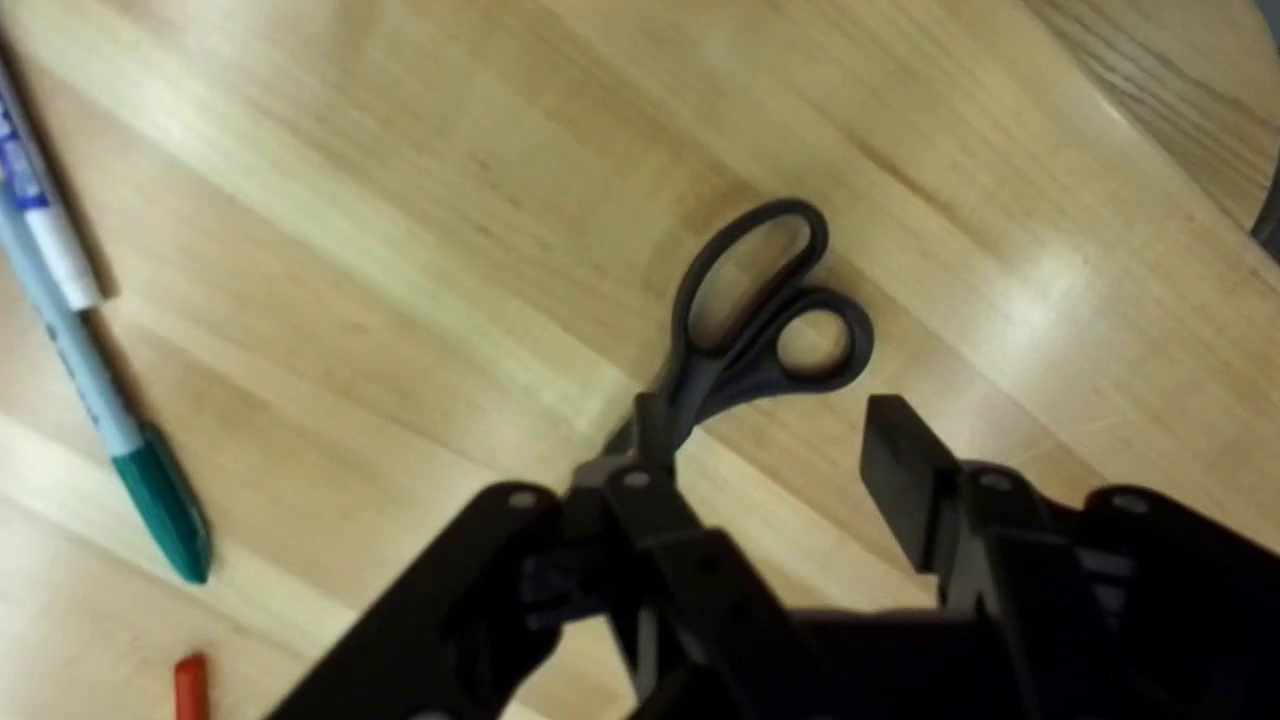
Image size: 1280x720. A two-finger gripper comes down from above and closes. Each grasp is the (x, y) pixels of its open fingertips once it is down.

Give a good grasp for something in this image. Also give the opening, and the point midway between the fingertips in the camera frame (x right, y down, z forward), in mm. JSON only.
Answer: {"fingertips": [[644, 329], [886, 290]], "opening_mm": 84, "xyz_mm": [42, -17, 249]}

